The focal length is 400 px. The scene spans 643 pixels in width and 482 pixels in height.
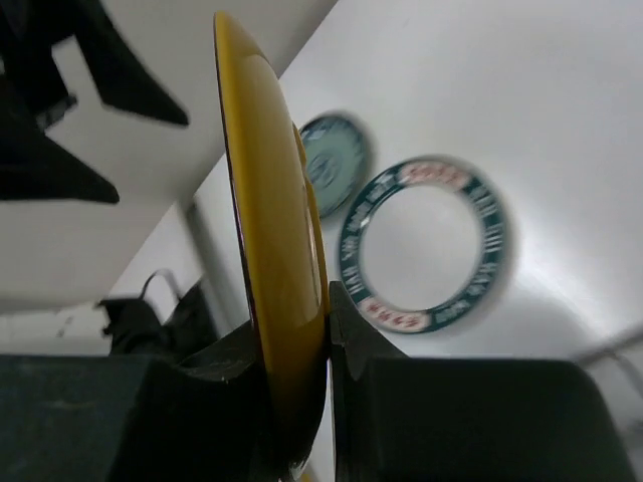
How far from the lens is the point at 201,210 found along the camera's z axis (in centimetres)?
68.0

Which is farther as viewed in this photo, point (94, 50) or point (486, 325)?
point (486, 325)

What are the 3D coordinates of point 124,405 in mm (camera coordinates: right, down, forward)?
(-17, 14, 32)

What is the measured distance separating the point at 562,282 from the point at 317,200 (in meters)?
0.281

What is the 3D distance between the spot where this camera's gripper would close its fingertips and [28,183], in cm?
20.1

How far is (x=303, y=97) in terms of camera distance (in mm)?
589

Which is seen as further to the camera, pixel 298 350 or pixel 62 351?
pixel 62 351

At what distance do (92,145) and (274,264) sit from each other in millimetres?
638

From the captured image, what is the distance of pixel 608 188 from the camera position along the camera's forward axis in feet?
1.021

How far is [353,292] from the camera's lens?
42.2 centimetres

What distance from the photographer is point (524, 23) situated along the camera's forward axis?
1.295 ft

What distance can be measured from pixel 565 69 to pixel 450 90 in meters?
0.111

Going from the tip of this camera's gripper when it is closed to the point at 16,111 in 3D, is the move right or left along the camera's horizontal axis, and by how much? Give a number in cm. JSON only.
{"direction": "left", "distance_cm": 16.5}

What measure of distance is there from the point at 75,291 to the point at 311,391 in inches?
32.40

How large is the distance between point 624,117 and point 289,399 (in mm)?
366

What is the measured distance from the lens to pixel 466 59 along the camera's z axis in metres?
0.427

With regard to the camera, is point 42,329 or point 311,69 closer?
point 42,329

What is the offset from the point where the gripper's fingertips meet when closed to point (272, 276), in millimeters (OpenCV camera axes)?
(-6, -11, -71)

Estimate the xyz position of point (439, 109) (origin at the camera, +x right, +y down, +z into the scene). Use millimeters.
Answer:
(120, -141, 432)

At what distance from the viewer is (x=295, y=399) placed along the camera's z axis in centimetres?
8.4

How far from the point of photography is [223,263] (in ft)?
1.966

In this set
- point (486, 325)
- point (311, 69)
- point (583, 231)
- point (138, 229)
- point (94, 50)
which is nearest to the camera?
point (94, 50)

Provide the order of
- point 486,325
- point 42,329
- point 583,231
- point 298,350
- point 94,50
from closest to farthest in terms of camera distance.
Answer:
point 298,350 → point 94,50 → point 583,231 → point 486,325 → point 42,329

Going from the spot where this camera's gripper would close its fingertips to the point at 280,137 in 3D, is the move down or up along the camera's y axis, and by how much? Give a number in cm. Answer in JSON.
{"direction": "up", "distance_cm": 4.3}

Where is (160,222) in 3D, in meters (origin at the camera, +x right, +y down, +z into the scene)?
(-0.320, -0.030, 0.740)

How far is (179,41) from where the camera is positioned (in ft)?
1.828
